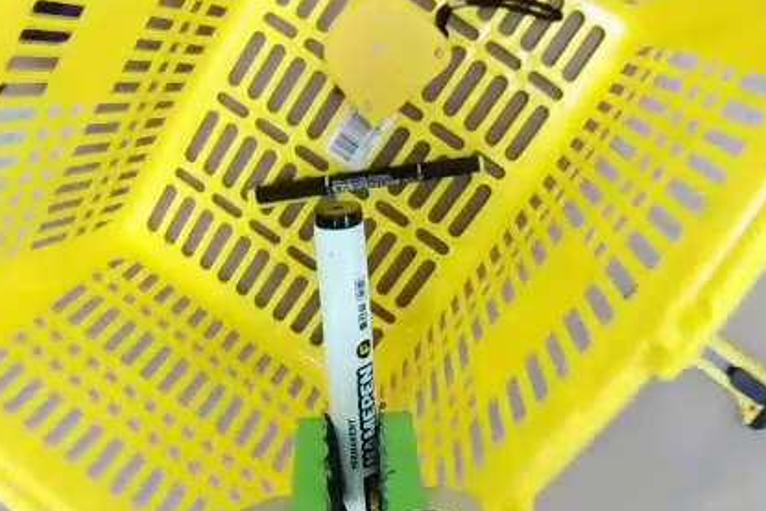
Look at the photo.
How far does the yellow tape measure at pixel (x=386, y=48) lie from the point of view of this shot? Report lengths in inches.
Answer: Looks like 12.9 inches.
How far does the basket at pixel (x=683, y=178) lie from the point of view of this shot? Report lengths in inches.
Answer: Looks like 8.1 inches.
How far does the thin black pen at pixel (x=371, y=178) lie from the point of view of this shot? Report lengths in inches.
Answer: Looks like 14.3 inches.
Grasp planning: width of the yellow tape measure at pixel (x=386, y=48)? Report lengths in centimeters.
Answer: Roughly 5.9 centimeters.
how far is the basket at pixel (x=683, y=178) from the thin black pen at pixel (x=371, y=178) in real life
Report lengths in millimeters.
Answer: The distance is about 184 millimeters.
